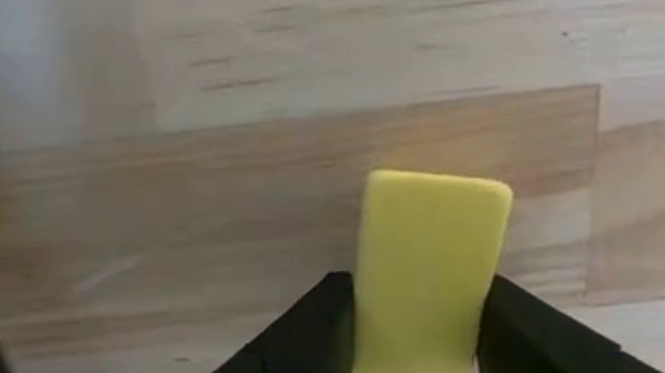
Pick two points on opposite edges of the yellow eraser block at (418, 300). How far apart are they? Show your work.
Physical span: about 2.0 cm
Edges: (354, 293), (482, 308)
Span in the image = sqrt((482 - 354)^2 + (308 - 293)^2) = 129 px
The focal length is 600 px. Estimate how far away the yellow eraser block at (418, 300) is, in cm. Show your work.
Depth = focal length * physical span / span in the image = 600 * 2.0 / 129 = 9.3 cm
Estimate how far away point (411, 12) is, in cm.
8.5
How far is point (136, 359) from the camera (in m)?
0.124
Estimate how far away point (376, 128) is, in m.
0.095
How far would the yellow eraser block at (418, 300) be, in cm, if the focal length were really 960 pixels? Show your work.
Depth = focal length * physical span / span in the image = 960 * 2.0 / 129 = 14.9 cm
